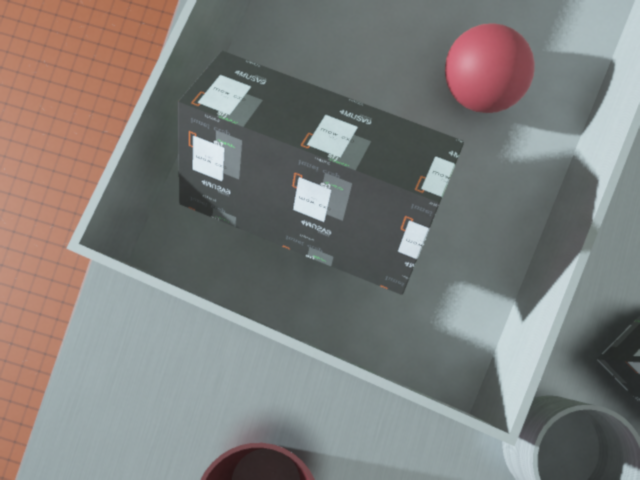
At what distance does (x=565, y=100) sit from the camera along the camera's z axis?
59.1 cm

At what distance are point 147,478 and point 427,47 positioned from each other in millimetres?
404

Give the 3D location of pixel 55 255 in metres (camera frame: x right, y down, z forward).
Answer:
(-0.430, 0.025, 1.190)

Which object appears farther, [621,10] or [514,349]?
[621,10]

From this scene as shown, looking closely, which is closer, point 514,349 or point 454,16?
point 514,349

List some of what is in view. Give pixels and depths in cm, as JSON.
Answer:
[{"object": "ball", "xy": [489, 68], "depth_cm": 52.8}]

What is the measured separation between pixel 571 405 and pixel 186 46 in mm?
354

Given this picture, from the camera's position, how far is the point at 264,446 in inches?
18.74

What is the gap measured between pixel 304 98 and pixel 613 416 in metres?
0.29

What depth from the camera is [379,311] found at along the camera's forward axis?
568 mm

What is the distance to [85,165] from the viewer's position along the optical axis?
1210 mm

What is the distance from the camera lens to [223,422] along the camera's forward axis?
56.0 centimetres

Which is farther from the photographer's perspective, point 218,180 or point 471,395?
point 471,395

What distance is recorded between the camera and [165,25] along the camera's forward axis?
1.24m

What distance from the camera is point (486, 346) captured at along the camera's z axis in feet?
1.85

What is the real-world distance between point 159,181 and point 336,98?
179mm

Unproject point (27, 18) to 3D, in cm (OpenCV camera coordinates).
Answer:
(-49.6, -37.6, 124.4)

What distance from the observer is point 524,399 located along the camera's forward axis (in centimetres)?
44.5
